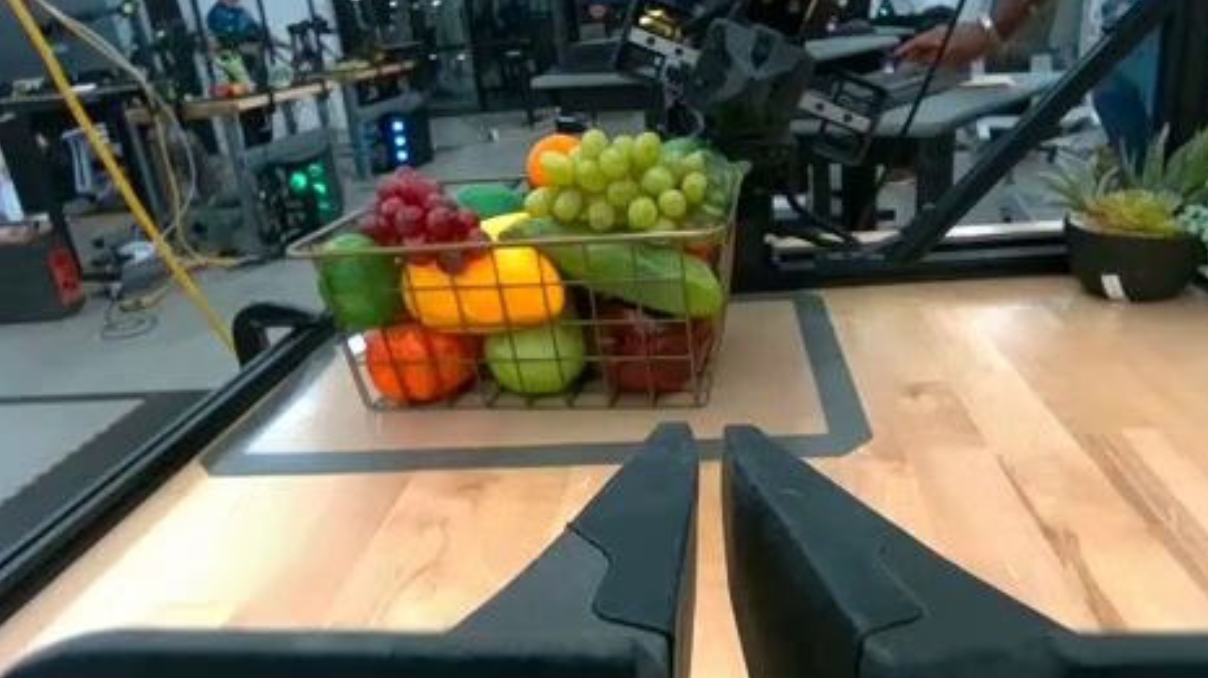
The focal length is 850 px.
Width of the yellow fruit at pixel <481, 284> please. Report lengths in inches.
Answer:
1.9 inches
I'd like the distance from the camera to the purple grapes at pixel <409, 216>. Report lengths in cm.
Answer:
52.8 centimetres
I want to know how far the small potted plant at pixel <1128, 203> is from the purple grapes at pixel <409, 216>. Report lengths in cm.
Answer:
52.7 centimetres
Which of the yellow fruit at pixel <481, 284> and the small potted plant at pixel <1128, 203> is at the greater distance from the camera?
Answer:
the small potted plant
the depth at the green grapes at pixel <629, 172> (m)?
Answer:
0.514 metres
